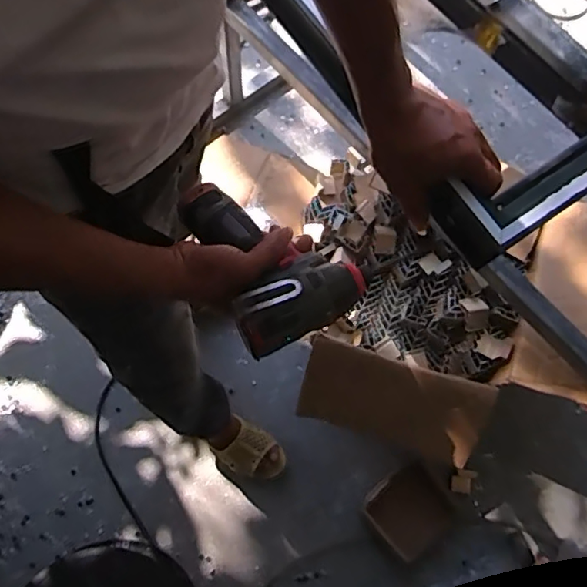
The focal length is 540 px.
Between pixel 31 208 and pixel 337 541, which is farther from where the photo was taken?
pixel 337 541

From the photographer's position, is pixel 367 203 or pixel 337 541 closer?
pixel 337 541

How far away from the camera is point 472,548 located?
110.0 centimetres

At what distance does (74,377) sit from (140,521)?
33.2cm

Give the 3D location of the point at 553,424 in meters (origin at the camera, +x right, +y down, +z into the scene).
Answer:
(0.569, 0.287, 1.184)

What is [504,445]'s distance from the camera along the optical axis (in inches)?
45.81

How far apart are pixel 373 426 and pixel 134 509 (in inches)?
20.16

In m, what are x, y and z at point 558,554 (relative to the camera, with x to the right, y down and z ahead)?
(0.545, 0.537, 1.115)

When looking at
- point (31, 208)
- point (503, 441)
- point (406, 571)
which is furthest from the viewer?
point (503, 441)

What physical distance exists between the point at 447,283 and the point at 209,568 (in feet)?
2.423

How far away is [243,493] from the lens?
1.120 metres

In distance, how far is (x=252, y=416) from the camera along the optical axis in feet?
3.895

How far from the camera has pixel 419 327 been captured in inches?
43.51

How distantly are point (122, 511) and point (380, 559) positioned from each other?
521 mm

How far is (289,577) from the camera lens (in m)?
1.061

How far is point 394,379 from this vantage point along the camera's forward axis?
0.977m

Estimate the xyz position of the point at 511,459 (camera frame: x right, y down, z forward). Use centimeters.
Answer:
(46.7, 35.5, 115.7)

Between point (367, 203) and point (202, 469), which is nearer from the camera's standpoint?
point (202, 469)

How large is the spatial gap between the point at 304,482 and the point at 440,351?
394 mm

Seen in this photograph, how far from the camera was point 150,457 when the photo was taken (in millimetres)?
1133

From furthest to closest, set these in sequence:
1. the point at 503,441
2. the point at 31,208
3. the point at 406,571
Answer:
the point at 503,441, the point at 406,571, the point at 31,208

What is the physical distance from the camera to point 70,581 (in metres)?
0.949

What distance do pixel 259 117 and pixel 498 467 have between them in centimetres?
99.3
